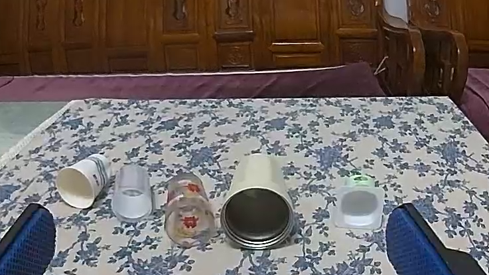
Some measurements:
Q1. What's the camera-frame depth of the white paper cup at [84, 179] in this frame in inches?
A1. 23.3 in.

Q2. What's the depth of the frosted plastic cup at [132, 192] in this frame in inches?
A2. 23.0 in.

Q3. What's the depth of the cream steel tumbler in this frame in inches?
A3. 20.3 in.

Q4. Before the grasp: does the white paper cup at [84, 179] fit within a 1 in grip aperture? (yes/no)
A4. No.

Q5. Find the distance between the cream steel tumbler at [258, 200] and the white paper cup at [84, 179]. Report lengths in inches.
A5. 10.5 in.

